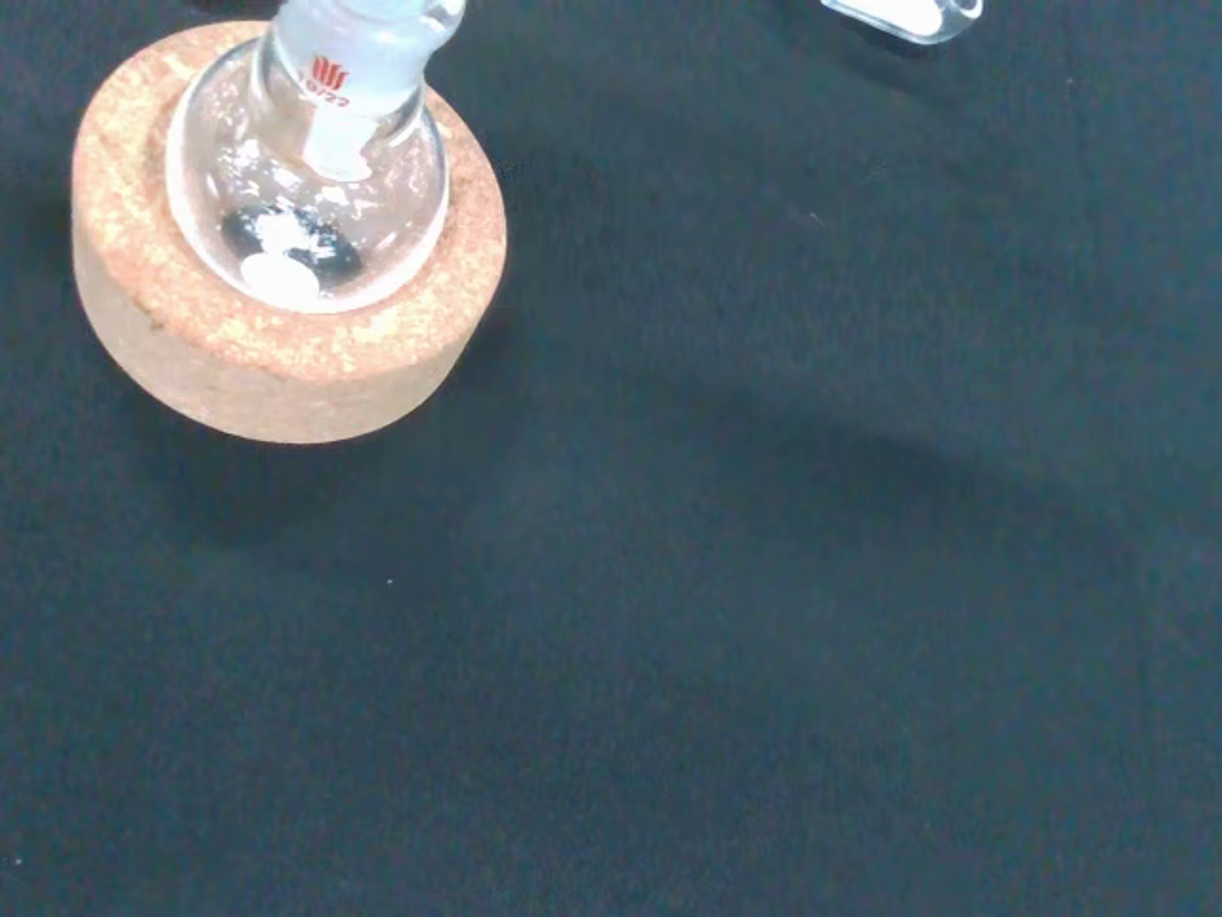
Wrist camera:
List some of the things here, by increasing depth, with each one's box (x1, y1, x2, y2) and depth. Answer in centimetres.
cork ring stand: [73, 21, 506, 443]; 19.9 cm
clear glass flask: [166, 0, 466, 313]; 20.2 cm

